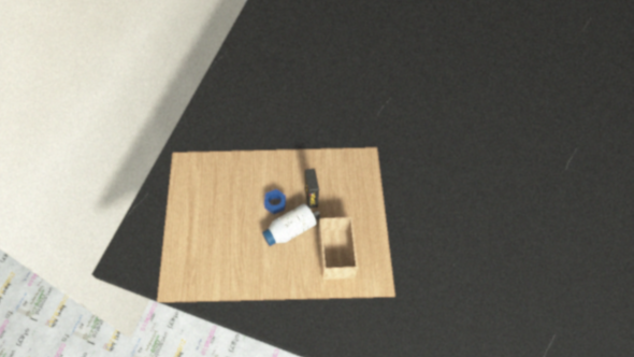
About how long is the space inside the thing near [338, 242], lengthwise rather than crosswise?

0.088 m

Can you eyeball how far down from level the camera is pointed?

62°

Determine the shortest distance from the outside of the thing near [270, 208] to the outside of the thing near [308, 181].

0.039 m

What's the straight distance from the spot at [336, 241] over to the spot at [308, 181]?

0.125 m

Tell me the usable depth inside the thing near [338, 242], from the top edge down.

0.053 m

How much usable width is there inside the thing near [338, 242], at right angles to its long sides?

0.052 m

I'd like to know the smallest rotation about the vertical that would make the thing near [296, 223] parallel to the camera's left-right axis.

33°

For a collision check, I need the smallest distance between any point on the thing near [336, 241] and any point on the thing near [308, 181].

0.047 m

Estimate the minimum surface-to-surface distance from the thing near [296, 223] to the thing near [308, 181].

0.010 m

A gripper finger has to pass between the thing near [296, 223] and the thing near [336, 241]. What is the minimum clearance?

0.007 m

